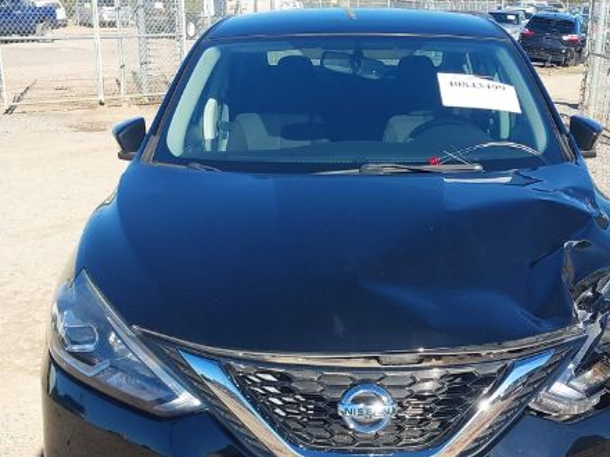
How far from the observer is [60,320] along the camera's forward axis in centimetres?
248

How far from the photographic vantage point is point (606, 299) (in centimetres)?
234

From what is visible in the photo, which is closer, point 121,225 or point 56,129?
point 121,225

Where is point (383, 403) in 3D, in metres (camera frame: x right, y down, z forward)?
(0.19, 0.42, 2.00)

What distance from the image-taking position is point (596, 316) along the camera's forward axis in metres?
2.24

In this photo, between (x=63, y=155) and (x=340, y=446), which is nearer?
(x=340, y=446)

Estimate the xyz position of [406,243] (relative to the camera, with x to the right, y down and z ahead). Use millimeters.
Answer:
(302, 43, 2495)

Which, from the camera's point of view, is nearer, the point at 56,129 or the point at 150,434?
the point at 150,434

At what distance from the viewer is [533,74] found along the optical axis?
12.8 ft

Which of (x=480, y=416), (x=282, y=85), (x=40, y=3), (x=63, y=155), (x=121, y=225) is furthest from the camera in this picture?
(x=40, y=3)

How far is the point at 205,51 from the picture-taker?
3.99 metres

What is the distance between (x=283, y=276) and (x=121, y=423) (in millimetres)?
571

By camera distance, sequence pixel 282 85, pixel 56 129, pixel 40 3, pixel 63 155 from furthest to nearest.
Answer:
pixel 40 3
pixel 56 129
pixel 63 155
pixel 282 85

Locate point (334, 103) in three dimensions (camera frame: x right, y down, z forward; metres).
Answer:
(0.13, -0.52, 3.58)

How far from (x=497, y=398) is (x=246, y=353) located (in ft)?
2.05

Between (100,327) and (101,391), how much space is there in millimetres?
188

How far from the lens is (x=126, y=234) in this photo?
271 cm

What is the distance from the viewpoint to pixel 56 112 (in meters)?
14.4

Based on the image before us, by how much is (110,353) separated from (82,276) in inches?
15.5

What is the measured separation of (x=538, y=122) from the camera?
3.58 metres

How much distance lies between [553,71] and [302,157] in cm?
2267

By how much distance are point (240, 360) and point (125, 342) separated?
0.36m

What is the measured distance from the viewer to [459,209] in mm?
2737
